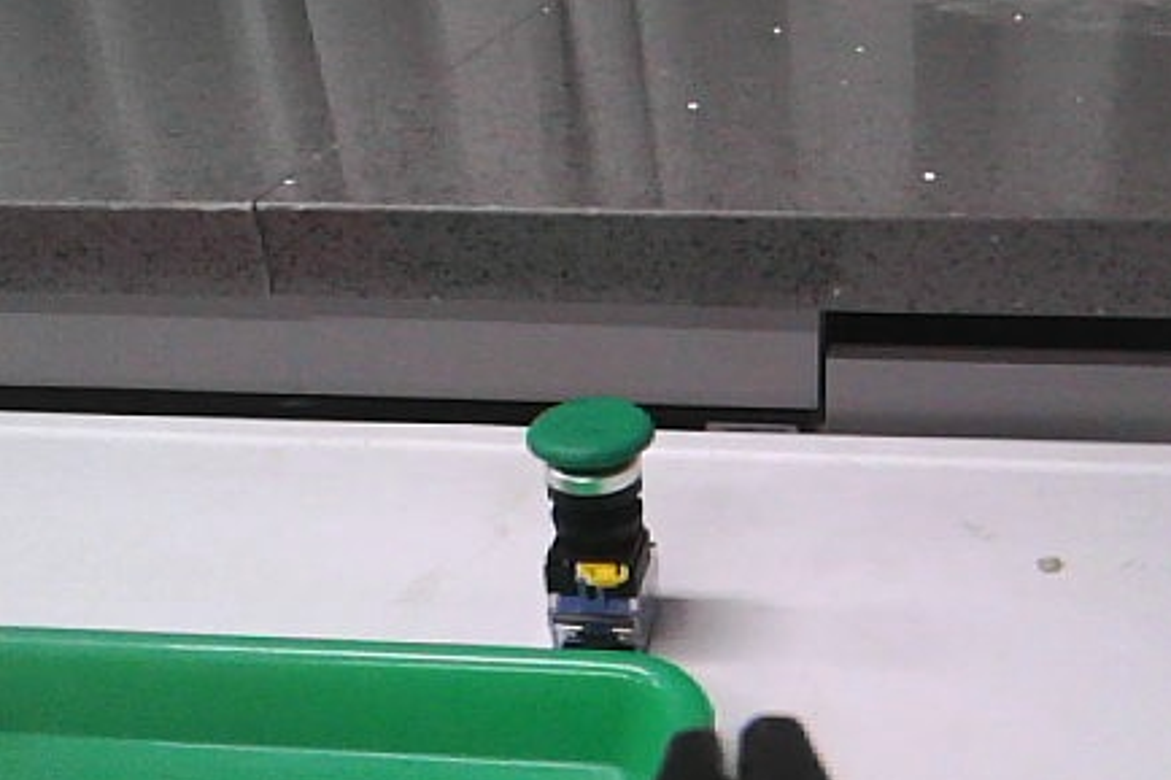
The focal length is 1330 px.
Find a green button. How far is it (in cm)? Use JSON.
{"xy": [584, 438], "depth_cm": 39.0}
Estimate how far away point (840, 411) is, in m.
0.56
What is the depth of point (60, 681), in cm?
39.3
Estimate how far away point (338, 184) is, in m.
0.54
